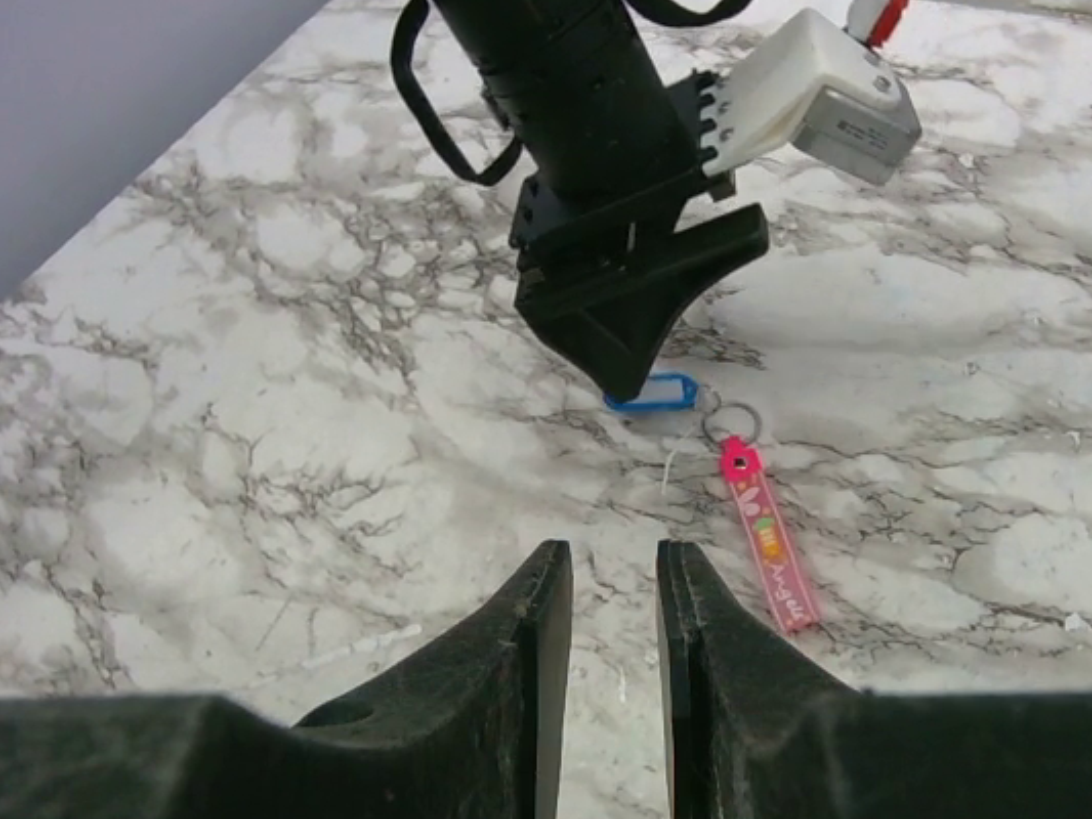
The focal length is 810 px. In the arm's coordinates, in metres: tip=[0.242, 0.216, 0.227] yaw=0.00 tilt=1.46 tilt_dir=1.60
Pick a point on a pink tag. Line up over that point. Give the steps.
Pink tag: at (791, 600)
Spot straight below the gripper: (738, 781)
Offset right in the image ≈ 0.030 m
Offset up in the image ≈ 0.065 m
Image right, in the arm's axes = (cos(yaw), sin(yaw)) = (cos(0.00), sin(0.00)) = (1.000, 0.000)
Image up, in the arm's axes = (-sin(yaw), cos(yaw)) = (0.000, 1.000)
Move = offset right · image right + offset up · image up = 0.030 · (1.000, 0.000) + 0.065 · (0.000, 1.000) = (0.030, 0.065) m
Goal = tip + move = (0.242, 0.216) + (0.030, 0.065) = (0.272, 0.281) m
Length of the move = √(0.030² + 0.065²) = 0.072 m
Lined up already (within 0.02 m)? 0.072 ≥ 0.02, so no
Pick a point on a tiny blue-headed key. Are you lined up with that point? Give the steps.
Tiny blue-headed key: at (668, 392)
Spot straight below the gripper: (738, 781)
Offset right in the image ≈ -0.021 m
Offset up in the image ≈ 0.188 m
Image right, in the arm's axes = (cos(yaw), sin(yaw)) = (cos(0.00), sin(0.00)) = (1.000, 0.000)
Image up, in the arm's axes = (-sin(yaw), cos(yaw)) = (0.000, 1.000)
Move = offset right · image right + offset up · image up = -0.021 · (1.000, 0.000) + 0.188 · (0.000, 1.000) = (-0.021, 0.188) m
Goal = tip + move = (0.242, 0.216) + (-0.021, 0.188) = (0.221, 0.404) m
Length of the move = √((-0.021)² + 0.188²) = 0.189 m
Lined up (within 0.02 m)? 0.189 ≥ 0.02, so no
